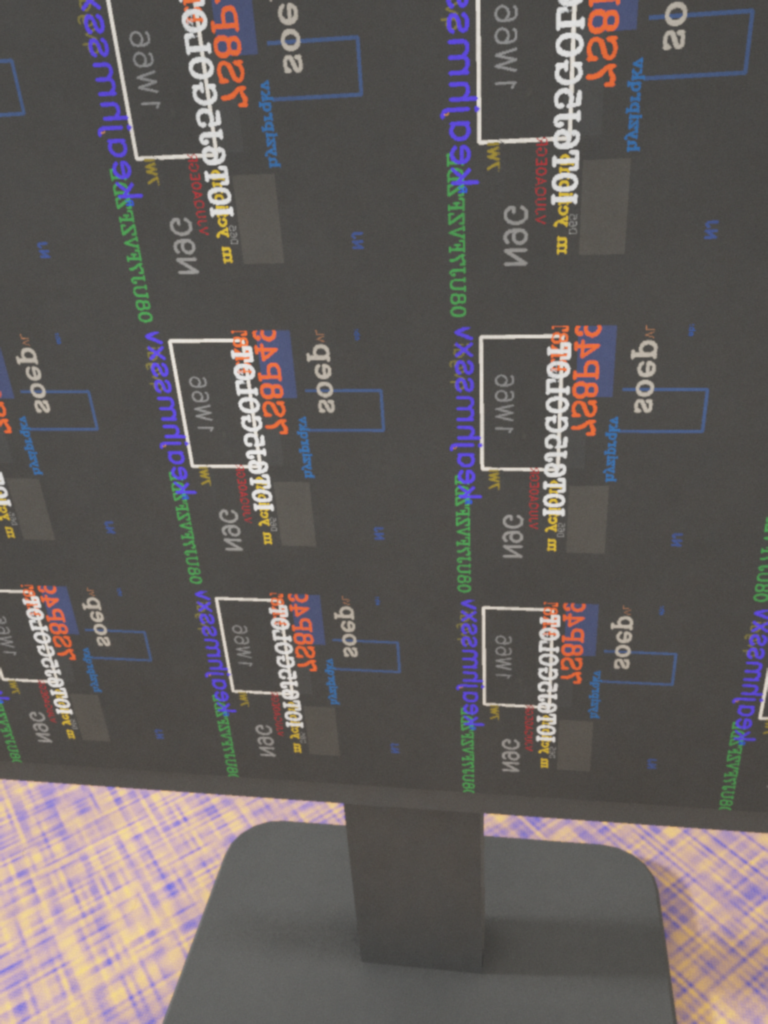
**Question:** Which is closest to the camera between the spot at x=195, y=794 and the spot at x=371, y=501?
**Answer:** spot at x=371, y=501

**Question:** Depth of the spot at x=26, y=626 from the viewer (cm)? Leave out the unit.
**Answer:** 33

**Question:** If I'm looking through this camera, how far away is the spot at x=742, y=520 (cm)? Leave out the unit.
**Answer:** 26

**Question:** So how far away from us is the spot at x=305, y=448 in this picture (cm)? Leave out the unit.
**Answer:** 27

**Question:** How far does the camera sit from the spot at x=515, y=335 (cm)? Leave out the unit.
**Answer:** 25

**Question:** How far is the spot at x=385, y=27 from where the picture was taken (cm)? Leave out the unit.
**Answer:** 22

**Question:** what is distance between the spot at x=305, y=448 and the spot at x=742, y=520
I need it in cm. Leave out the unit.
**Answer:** 13

